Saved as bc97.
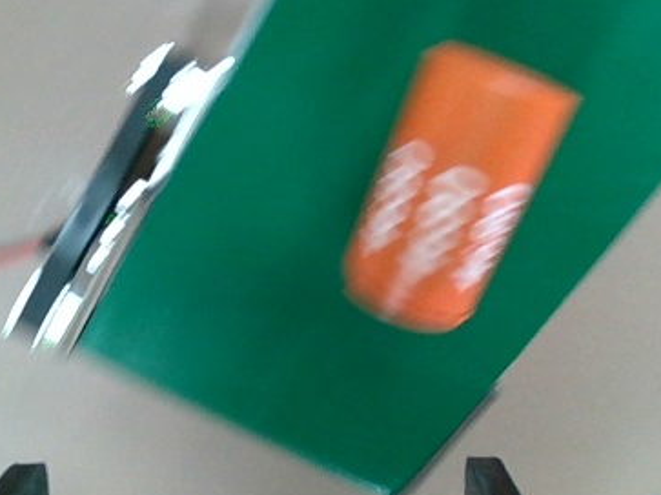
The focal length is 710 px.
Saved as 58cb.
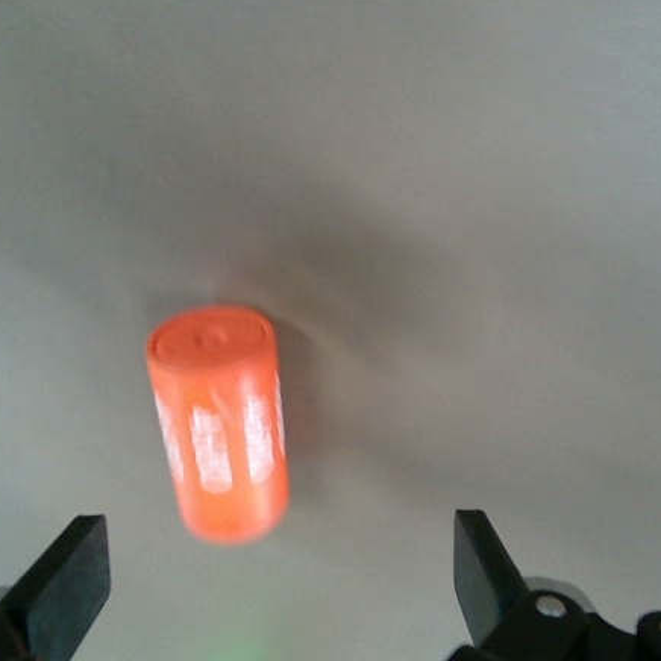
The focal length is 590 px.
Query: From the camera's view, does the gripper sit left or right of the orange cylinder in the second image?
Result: right
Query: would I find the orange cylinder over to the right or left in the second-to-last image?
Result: right
